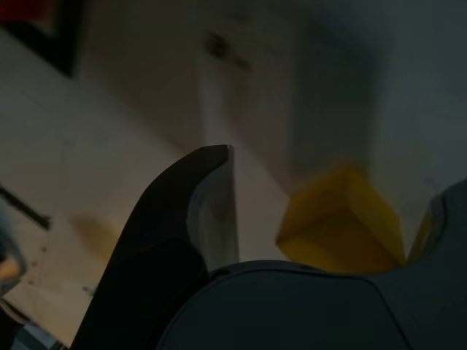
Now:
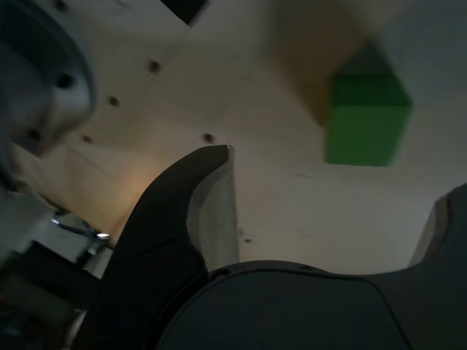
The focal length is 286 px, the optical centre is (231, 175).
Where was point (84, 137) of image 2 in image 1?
[27, 282]
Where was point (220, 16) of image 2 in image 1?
[56, 229]
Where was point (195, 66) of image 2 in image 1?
[58, 251]
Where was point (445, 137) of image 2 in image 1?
hidden
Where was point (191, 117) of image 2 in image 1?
[70, 276]
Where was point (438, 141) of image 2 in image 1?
hidden
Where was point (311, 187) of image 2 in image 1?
hidden
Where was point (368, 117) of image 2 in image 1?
hidden
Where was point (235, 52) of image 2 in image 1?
[71, 246]
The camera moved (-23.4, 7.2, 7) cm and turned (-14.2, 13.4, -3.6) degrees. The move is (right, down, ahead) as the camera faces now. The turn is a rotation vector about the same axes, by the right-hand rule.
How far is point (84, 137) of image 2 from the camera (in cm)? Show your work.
Match in image 1: (27, 282)
Lens distortion: small
Corrected for the turn = (27, 282) rotated by (14.2, -13.4, 3.6) degrees = (-84, 204)
Parallax in x = -84 − 84 = -168 px
Pixels from centre = -84 − 231 = -315 px
Depth = (focal length × move right − pixels from centre × move ahead) / parallax = (286 × (-23.4) − (-315) × 7) / (-168) = (-6692.4 − (-2205)) / (-168) = -4487.4 / (-168) = 26.7 cm
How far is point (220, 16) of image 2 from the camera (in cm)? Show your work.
Match in image 1: (56, 229)
Lens distortion: small
Corrected for the turn = (56, 229) rotated by (14.2, -13.4, 3.6) degrees = (-52, 145)
Parallax in x = -52 − 220 = -272 px
Pixels from centre = -52 − 231 = -283 px
Depth = (focal length × move right − pixels from centre × move ahead) / parallax = (286 × (-23.4) − (-283) × 7) / (-272) = (-6692.4 − (-1981)) / (-272) = -4711.4 / (-272) = 17.3 cm
